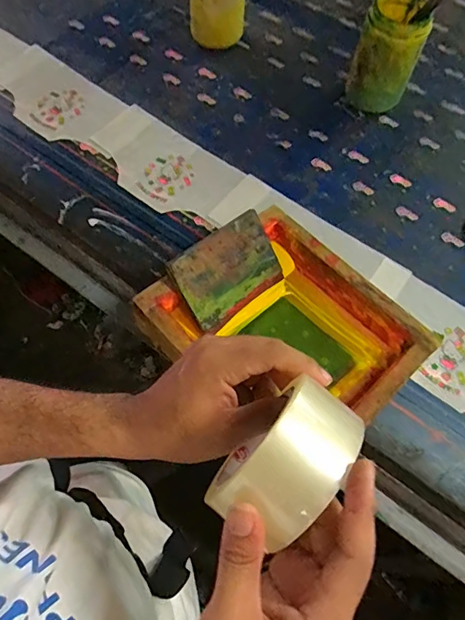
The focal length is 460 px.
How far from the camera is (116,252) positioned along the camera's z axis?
2.152 feet

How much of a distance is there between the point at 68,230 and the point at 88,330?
106.2cm

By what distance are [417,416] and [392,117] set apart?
0.525 m

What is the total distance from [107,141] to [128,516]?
1.859ft

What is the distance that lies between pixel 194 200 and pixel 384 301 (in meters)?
0.315

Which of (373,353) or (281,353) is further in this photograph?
(373,353)

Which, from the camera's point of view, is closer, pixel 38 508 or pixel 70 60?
pixel 38 508

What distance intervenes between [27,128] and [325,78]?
0.534 metres

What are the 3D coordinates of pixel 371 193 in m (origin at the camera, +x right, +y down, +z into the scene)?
(0.216, -0.180, 0.723)

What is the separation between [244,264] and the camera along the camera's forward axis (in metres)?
0.583

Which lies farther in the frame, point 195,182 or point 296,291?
point 195,182

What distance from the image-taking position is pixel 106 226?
2.204 ft

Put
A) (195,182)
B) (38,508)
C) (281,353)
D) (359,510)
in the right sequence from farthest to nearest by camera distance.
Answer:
(195,182) > (38,508) > (281,353) > (359,510)

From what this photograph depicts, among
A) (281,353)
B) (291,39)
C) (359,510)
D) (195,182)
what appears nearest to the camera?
(359,510)

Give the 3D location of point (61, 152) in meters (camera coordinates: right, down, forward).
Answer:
(-0.271, -0.250, 0.730)

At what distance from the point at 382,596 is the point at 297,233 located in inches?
52.08

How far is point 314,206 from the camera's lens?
0.711 meters

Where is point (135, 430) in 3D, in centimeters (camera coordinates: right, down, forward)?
(-6.7, 8.3, 31.0)

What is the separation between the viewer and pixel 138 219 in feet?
2.228

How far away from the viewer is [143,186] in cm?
70.2

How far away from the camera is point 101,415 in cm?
32.6

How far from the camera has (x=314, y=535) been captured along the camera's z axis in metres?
0.253

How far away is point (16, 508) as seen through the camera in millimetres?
323
